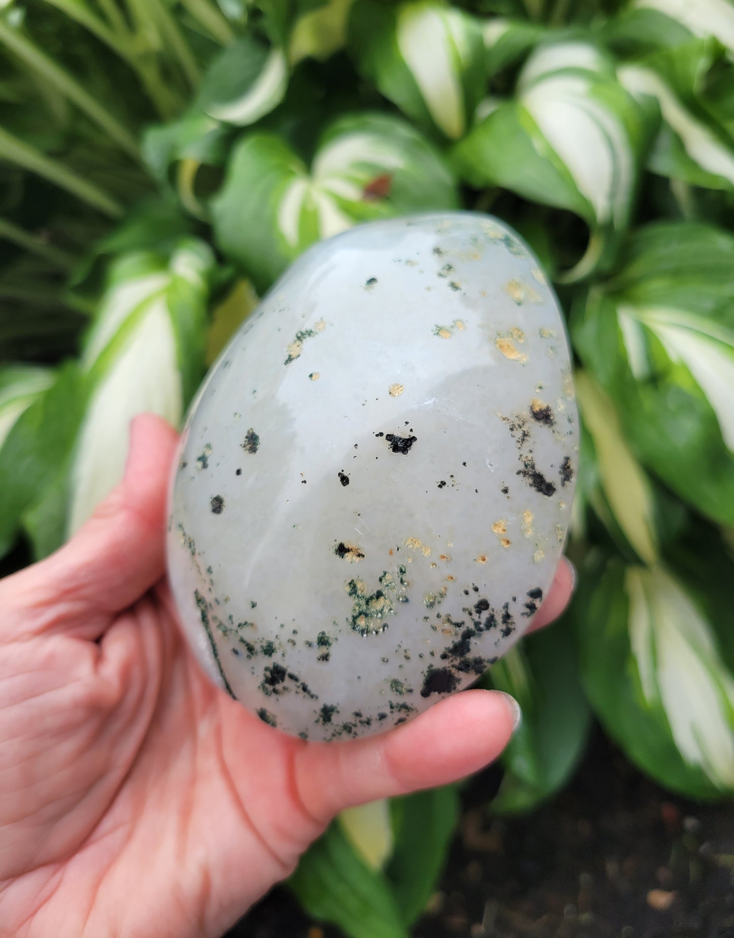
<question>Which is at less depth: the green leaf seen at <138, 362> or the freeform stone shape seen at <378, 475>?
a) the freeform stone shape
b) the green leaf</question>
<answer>a</answer>
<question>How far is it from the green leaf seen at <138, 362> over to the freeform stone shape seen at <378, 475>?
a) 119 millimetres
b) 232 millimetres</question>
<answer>a</answer>
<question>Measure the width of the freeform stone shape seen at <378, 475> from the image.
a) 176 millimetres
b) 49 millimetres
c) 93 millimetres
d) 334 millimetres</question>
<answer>c</answer>
